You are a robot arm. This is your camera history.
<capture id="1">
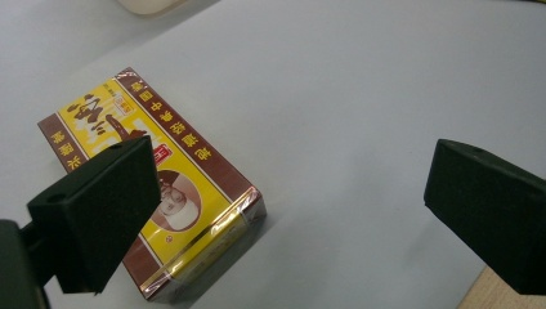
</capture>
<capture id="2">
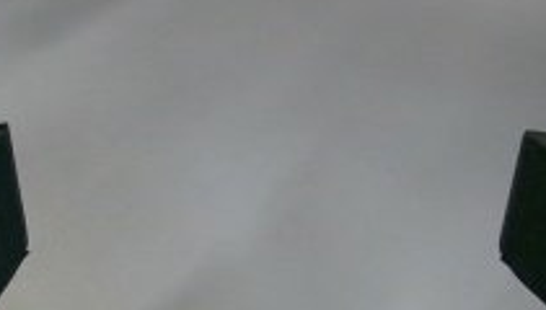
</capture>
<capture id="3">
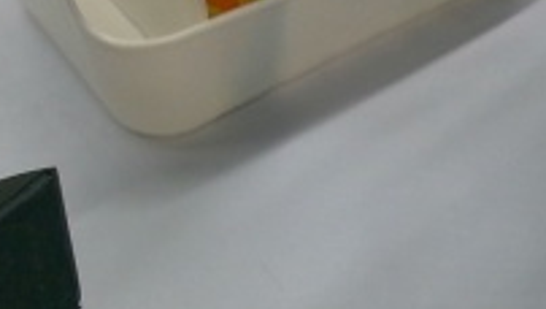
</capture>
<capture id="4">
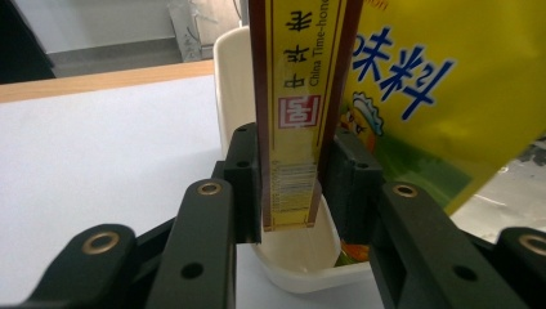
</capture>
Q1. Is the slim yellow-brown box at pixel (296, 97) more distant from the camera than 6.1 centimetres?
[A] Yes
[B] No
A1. A

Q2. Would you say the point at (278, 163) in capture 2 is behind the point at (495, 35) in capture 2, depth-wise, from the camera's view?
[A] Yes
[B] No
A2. B

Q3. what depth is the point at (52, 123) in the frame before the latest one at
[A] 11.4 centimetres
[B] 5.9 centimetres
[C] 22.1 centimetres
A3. C

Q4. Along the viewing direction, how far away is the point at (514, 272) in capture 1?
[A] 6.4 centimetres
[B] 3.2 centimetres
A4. A

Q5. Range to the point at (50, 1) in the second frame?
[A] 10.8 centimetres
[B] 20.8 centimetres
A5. B

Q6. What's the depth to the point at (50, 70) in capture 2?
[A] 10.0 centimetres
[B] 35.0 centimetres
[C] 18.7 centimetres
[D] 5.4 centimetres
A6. C

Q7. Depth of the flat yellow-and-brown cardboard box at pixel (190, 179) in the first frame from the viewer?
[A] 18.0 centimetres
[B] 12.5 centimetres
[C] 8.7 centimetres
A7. B

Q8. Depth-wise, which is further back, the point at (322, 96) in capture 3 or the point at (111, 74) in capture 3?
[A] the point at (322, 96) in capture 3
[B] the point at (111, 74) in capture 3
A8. A

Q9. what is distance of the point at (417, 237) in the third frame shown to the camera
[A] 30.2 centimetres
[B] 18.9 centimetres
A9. B

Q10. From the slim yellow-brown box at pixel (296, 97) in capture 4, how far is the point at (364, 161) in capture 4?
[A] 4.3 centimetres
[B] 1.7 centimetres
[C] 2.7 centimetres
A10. C

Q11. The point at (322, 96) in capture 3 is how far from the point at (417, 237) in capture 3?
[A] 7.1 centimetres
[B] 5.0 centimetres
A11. A

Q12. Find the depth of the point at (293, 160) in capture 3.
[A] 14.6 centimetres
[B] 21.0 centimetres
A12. B

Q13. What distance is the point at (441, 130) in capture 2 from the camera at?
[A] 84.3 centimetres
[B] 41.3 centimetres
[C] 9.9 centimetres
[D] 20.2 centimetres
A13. D

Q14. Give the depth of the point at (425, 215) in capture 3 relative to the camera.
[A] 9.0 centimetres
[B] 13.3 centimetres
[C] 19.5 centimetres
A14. C

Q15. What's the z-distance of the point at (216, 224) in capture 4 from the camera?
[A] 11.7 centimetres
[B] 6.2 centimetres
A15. B

